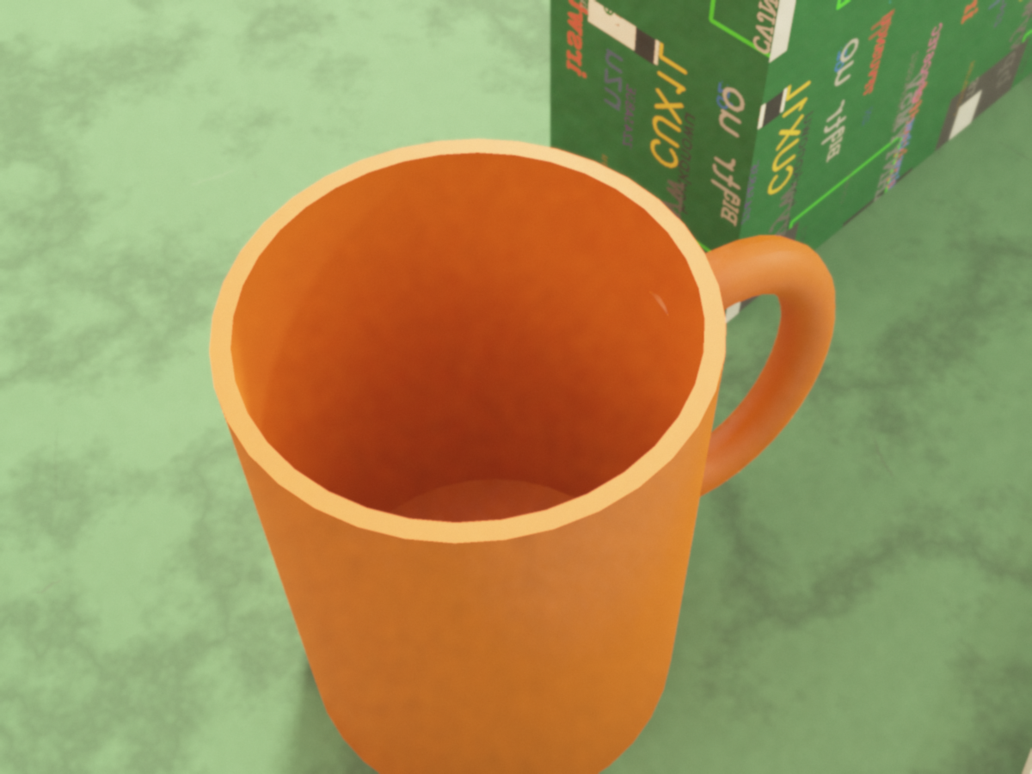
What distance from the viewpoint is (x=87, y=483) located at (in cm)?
30.1

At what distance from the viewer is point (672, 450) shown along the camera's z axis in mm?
180

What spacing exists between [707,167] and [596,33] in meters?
0.039

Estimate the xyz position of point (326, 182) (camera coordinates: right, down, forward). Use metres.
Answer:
(-0.030, -0.033, 0.211)

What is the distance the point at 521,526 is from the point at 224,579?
13.1cm

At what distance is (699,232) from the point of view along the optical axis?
0.309m

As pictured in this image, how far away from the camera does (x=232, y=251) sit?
13.47 inches

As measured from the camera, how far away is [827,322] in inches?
9.48

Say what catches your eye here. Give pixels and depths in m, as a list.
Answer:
- mug [490,405]: 0.272 m

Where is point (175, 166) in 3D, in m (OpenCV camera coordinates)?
(-0.093, -0.060, 0.361)

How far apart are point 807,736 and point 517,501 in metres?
0.078

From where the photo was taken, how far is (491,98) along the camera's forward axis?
1.230 feet

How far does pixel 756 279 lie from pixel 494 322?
54 mm

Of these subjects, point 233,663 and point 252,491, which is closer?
point 252,491

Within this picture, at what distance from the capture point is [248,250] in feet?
0.666

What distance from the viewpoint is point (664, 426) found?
237 mm

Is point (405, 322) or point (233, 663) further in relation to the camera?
point (233, 663)
